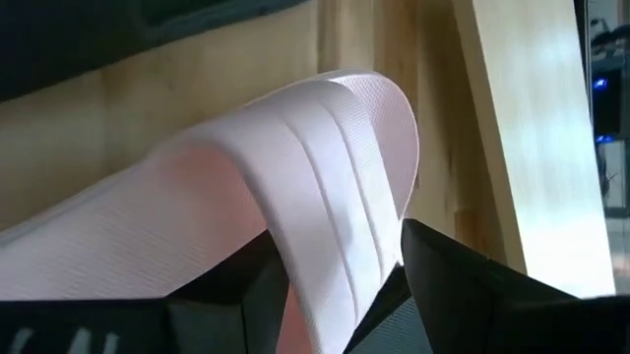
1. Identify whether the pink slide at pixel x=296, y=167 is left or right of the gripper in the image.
left
